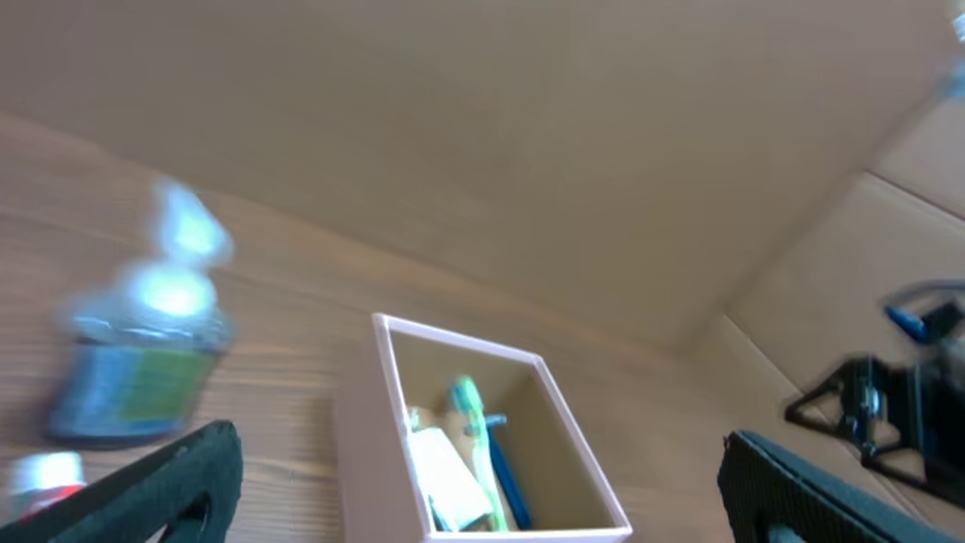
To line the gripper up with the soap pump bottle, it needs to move 186 mm left.
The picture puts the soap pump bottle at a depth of 270 mm.
